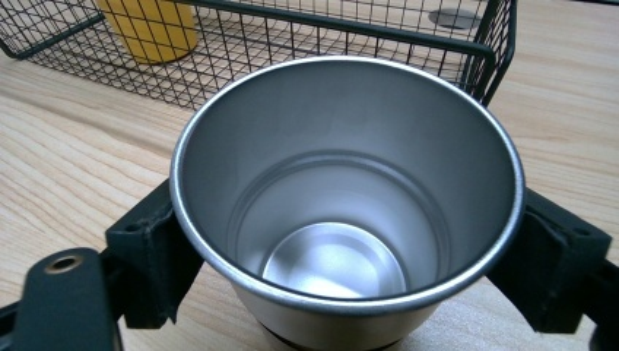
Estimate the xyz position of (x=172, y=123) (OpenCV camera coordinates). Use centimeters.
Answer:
(-9.2, -3.6, 21.5)

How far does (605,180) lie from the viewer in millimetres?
171

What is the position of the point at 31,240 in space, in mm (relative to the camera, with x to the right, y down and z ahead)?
(-139, 32, 158)

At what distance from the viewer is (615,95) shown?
0.22 meters

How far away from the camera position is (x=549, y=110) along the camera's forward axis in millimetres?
210

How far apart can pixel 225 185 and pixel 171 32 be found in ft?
0.70

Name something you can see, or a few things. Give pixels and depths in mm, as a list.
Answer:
- empty steel cup (343, 182): 118 mm

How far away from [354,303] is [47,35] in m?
0.40

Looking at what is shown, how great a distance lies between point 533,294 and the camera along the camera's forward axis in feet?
0.23

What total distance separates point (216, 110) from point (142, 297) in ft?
0.15

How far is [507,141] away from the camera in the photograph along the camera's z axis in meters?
0.07

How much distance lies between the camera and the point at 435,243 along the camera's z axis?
99 millimetres

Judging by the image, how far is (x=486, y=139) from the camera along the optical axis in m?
0.08

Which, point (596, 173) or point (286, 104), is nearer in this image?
point (286, 104)

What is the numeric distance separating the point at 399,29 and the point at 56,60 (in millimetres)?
306

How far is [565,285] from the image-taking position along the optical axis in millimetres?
64

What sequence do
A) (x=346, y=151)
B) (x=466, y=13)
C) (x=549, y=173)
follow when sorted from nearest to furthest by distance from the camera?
(x=346, y=151)
(x=549, y=173)
(x=466, y=13)

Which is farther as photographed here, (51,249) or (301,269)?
(51,249)
